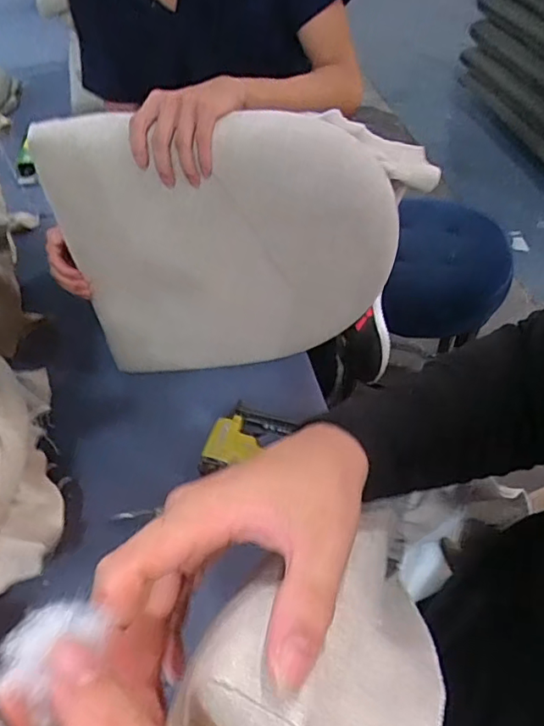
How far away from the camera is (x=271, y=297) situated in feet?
2.663

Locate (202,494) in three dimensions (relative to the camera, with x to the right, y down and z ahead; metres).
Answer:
(-0.031, 0.060, 0.247)

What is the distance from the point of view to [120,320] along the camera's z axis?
2.712ft

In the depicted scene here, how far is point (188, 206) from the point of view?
0.663 m

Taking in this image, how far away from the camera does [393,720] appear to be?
0.724 feet

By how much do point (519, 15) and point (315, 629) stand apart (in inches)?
98.90

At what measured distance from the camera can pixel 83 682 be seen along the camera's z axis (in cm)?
17.3

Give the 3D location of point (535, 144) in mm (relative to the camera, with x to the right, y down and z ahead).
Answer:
(1120, -926, 2317)

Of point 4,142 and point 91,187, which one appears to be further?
point 4,142

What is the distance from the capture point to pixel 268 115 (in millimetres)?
638

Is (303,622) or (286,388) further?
(286,388)

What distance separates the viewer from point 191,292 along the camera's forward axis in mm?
790

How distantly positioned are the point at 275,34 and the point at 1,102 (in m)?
1.005

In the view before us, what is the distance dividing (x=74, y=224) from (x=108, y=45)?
1.583 feet

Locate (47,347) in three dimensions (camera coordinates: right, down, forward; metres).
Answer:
(-0.431, -0.030, 1.049)

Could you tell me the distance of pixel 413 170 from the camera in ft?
2.419

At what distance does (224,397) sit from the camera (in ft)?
3.064

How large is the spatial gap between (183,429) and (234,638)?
726mm

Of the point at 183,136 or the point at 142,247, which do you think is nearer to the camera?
the point at 183,136

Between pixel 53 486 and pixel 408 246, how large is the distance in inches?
37.70

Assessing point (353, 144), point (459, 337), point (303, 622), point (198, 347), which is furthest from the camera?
point (459, 337)

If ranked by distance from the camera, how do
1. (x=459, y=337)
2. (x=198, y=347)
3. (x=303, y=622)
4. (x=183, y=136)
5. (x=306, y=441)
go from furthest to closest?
1. (x=459, y=337)
2. (x=198, y=347)
3. (x=183, y=136)
4. (x=306, y=441)
5. (x=303, y=622)

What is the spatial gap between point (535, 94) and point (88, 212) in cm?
242.4
